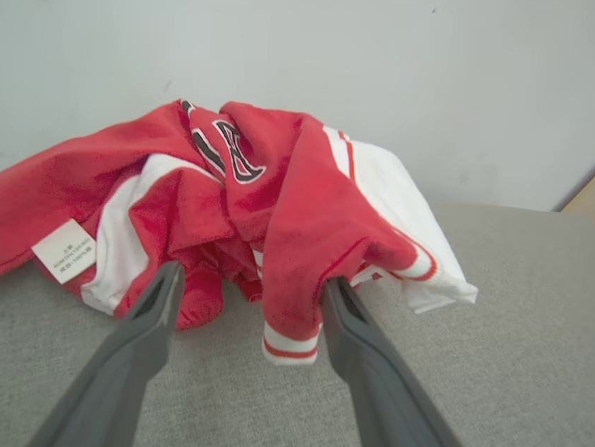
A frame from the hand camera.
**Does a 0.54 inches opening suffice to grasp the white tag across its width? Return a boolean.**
false

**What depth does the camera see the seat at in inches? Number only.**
8.3

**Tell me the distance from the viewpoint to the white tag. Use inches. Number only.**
6.8

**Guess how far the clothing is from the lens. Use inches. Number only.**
6.2

